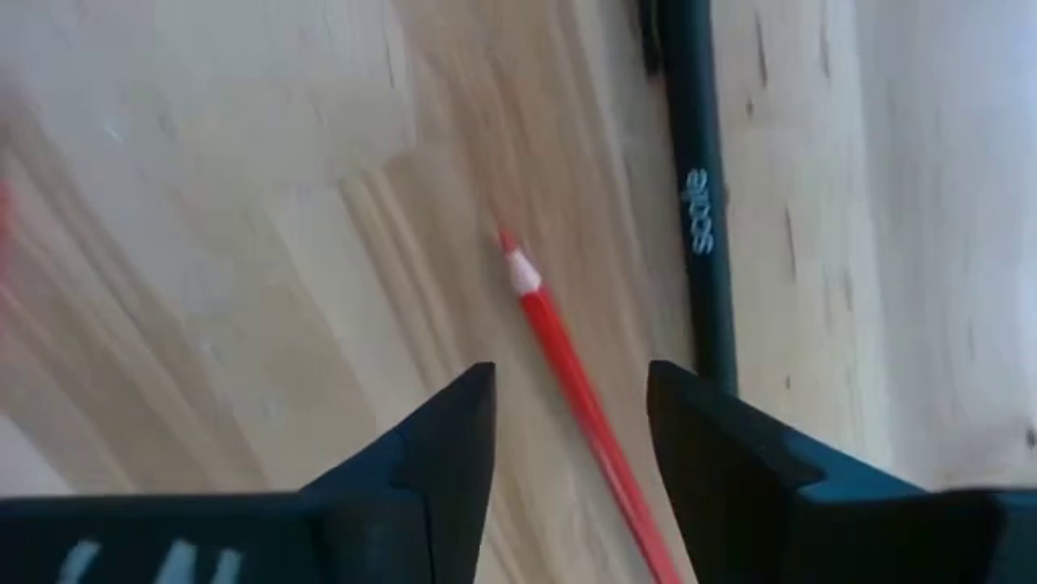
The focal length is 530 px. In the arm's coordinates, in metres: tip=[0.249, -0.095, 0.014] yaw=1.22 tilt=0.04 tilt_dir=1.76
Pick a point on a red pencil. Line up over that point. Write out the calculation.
Red pencil: at (541, 315)
Spot straight below the gripper: (567, 333)
Gap right in the image ≈ -0.006 m
Gap up in the image ≈ 0.005 m
Image right, in the arm's axes = (cos(yaw), sin(yaw)) = (cos(1.22), sin(1.22)) = (0.344, 0.939)
Image up, in the arm's axes = (-sin(yaw), cos(yaw)) = (-0.939, 0.344)
Move = gap right × image right + gap up × image up = -0.006 × (0.344, 0.939) + 0.005 × (-0.939, 0.344) = (-0.007, -0.004) m
Target = tip + move = (0.249, -0.095) + (-0.007, -0.004) = (0.242, -0.099) m
Distance to move = √((-0.007)² + (-0.004)²) = 0.008 m
Already lined up (within 0.02 m)? 0.008 < 0.02, so yes
